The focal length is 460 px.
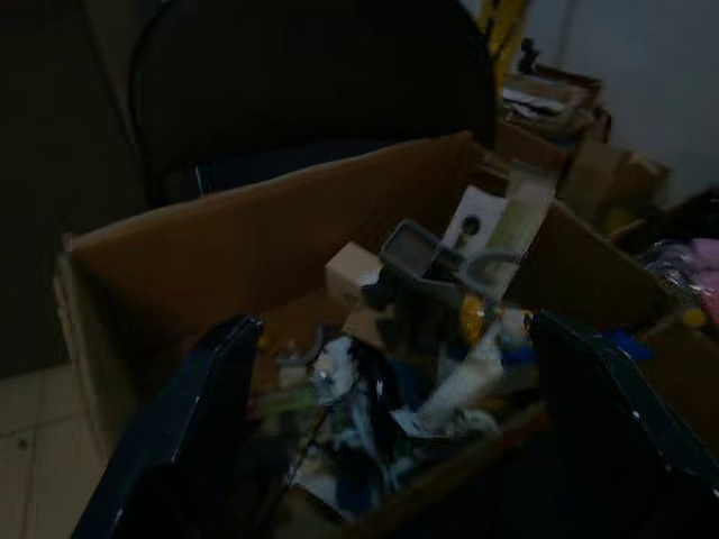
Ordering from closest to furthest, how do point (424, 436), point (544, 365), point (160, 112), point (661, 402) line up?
point (661, 402), point (544, 365), point (424, 436), point (160, 112)

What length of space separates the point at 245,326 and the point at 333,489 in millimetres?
314

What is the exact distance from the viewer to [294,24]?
1.530 feet

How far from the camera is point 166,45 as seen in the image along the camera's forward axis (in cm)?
44.1

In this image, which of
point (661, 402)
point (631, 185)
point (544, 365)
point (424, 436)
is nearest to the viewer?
point (661, 402)

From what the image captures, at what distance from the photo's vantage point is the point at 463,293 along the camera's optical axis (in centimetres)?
39.6

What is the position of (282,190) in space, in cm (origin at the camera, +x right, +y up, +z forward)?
(-8.2, 7.7, 46.0)

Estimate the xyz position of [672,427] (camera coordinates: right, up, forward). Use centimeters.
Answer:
(4.6, -2.4, 6.9)

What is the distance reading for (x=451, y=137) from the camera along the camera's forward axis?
1.782 feet

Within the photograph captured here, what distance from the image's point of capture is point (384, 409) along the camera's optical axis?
0.391m

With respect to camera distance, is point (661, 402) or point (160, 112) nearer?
point (661, 402)

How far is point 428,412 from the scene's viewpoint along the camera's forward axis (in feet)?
1.192

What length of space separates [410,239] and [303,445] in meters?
0.203

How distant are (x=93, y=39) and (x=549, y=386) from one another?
2.345ft

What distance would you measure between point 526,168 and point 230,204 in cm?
30.4

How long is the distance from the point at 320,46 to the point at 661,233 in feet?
2.394

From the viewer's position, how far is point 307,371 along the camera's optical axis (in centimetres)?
45.8

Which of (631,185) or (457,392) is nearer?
(457,392)

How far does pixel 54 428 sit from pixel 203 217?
0.692 meters

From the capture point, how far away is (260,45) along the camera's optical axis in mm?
464

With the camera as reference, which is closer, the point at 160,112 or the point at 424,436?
the point at 424,436

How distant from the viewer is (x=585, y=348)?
0.088m

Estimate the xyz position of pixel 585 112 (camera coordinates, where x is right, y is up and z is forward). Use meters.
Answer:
(0.532, 0.373, 1.103)
